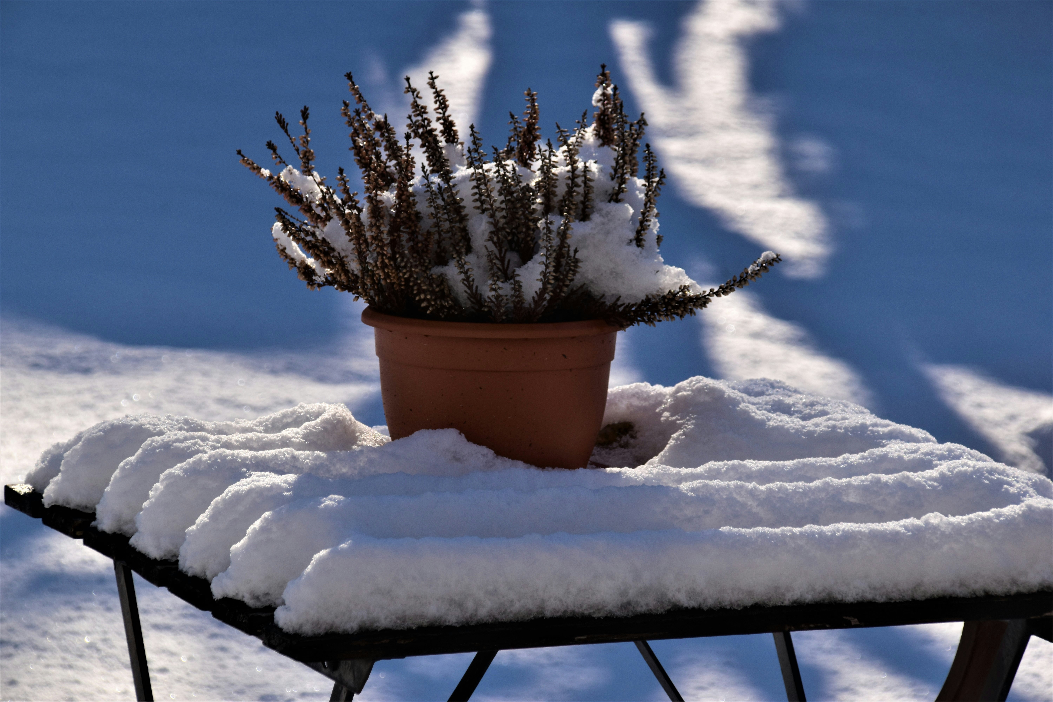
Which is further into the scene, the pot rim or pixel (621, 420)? Pixel (621, 420)
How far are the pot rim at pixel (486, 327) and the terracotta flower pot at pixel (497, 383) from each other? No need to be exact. Roughly 4 cm
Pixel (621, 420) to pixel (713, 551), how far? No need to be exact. Roughly 28 cm
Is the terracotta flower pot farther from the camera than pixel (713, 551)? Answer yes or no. Yes
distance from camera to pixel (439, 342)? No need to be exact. Roughly 84 cm
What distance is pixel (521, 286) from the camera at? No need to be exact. Roughly 83 cm
